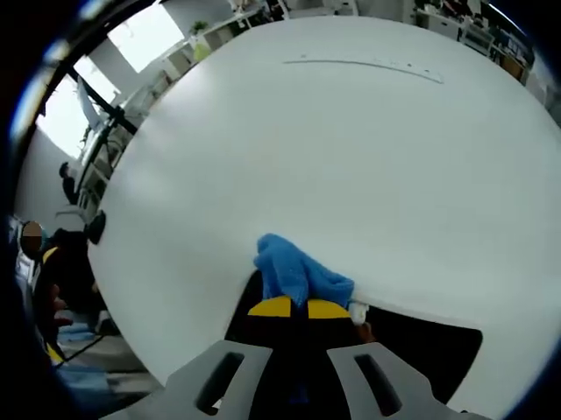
farther from camera (pixel [146, 143] vs pixel [337, 281]) = pixel [146, 143]
depth of pixel [209, 269] (cm) = 16
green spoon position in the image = not found
